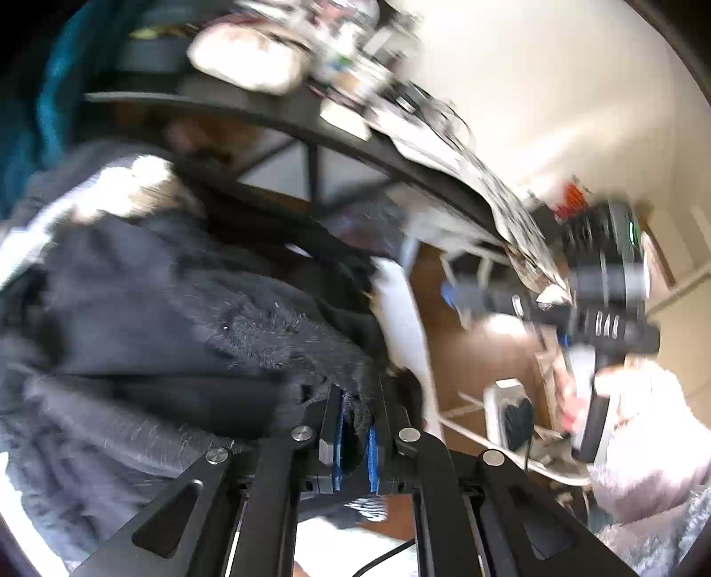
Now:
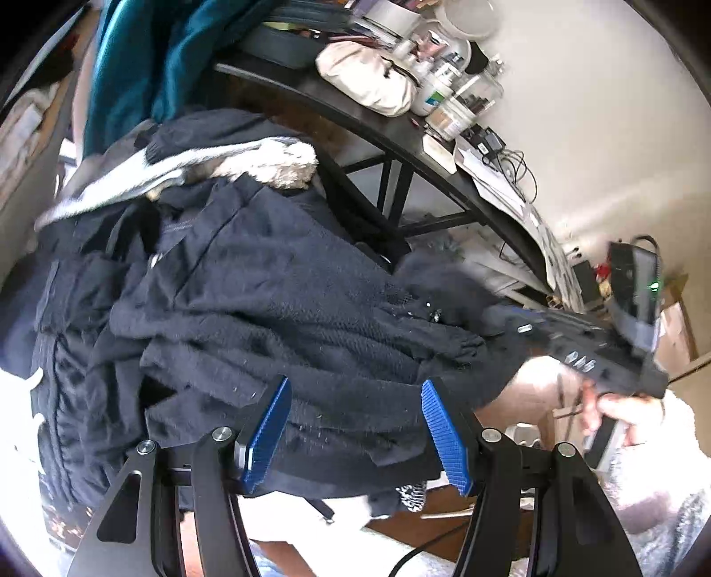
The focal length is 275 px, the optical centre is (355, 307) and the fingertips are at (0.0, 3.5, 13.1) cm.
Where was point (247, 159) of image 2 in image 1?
[95, 197]
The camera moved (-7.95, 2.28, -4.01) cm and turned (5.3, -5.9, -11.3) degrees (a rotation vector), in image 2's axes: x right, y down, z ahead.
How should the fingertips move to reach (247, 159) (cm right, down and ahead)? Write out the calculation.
Same point in image 1: (95, 197)
Lens distortion: too large to triangulate
Estimated depth: about 19.9 cm
Right of the camera: about -9.4 cm
Down from the camera: about -12.8 cm
Offset = (right, down, depth) - fingertips = (-9.4, -12.8, 19.9) - (0.0, 3.5, 13.1) = (-9.4, -16.3, 6.8) cm
Between the fingers? no
